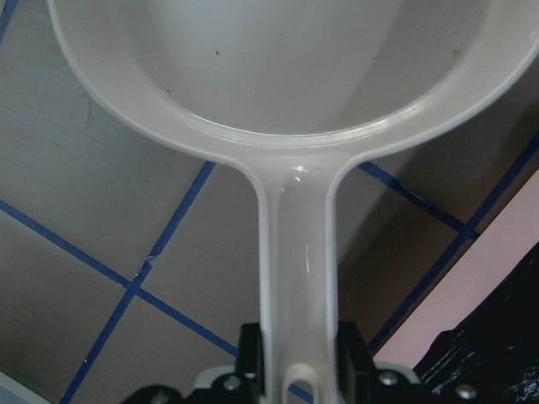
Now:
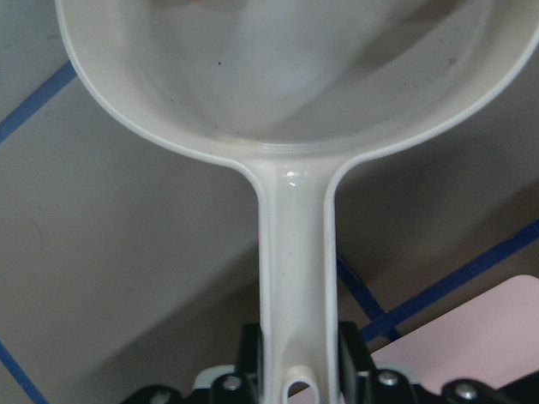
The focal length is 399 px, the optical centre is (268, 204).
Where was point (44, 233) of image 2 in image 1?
[225, 258]
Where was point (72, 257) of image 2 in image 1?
[248, 266]
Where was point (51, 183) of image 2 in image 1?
[220, 224]
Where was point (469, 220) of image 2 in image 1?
[496, 146]
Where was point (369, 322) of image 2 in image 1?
[456, 233]
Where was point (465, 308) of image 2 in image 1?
[514, 201]
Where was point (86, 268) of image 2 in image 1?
[260, 270]
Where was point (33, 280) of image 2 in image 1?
[227, 291]
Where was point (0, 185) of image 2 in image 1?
[186, 238]
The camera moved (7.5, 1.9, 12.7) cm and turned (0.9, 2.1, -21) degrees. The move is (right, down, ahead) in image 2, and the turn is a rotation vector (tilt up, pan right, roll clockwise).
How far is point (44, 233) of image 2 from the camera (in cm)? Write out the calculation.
In image 1: (225, 258)
Lens distortion: small
With the camera's turn undone = (225, 258) rotated by (-0.9, -2.1, 21) degrees = (193, 243)
Shift in x = 193 − 44 = 149 px
Pixels from centre = 193 − 268 = -75 px
Depth = (focal length × move right − pixels from centre × move ahead) ÷ shift = (399 × 7.5 − (-75) × 12.7) ÷ 149 = (2992.5 − (-952.5)) ÷ 149 = 3945 ÷ 149 = 26.5 cm
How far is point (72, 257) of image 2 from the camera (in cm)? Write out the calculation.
In image 1: (248, 266)
Lens distortion: small
With the camera's turn undone = (248, 266) rotated by (-0.9, -2.1, 21) degrees = (211, 258)
Shift in x = 211 − 72 = 139 px
Pixels from centre = 211 − 268 = -57 px
Depth = (focal length × move right − pixels from centre × move ahead) ÷ shift = (399 × 7.5 − (-57) × 12.7) ÷ 139 = (2992.5 − (-723.9)) ÷ 139 = 3716.4 ÷ 139 = 26.7 cm
